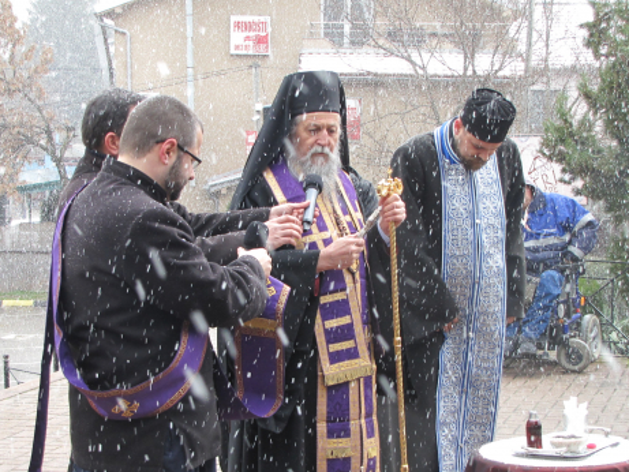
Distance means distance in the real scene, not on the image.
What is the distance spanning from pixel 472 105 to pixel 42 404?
237cm

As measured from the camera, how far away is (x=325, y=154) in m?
3.94

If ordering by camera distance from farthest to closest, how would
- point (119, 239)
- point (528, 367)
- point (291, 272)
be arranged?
point (528, 367)
point (291, 272)
point (119, 239)

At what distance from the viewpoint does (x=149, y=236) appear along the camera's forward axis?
2.76 meters

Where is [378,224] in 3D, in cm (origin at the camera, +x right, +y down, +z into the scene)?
(27, -5, 417)

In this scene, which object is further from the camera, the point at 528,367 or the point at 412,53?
the point at 412,53

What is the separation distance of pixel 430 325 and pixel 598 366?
6483 millimetres

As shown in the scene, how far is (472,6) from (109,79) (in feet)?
44.4

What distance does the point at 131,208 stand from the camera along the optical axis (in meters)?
2.78

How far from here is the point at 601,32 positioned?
1137 cm

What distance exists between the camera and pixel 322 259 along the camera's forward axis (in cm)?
372

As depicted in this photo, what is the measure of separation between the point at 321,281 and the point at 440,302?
2.86ft

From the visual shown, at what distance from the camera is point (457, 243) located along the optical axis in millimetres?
4778

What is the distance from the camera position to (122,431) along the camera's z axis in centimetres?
284

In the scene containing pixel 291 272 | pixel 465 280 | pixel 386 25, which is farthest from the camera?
pixel 386 25

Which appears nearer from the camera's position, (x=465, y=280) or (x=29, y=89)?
(x=465, y=280)

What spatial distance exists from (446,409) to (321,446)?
111 cm

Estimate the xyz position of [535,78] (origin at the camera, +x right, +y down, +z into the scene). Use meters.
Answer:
(4.09, -2.91, 18.43)

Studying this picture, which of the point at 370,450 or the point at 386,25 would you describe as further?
the point at 386,25

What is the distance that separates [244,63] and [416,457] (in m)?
22.8

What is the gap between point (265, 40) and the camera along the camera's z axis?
87.1ft

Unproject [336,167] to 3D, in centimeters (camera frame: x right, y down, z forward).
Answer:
(9, -28, 401)

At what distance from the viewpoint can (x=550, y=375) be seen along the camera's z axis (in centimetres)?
1008
